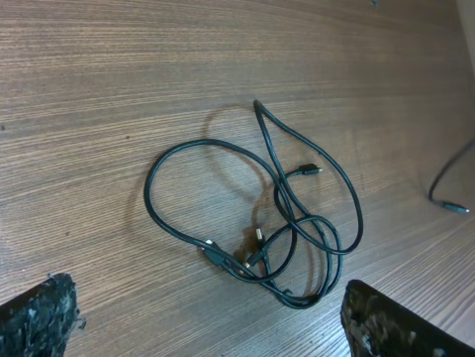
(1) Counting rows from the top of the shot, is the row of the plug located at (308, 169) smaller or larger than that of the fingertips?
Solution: The row number is smaller for the plug located at (308, 169).
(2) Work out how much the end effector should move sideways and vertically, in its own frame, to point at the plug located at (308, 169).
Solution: Shift 11.9 centimetres right and 9.5 centimetres down.
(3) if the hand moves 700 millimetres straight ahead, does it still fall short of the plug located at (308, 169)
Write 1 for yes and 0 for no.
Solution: 0
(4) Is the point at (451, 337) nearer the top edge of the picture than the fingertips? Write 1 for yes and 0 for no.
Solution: 0.
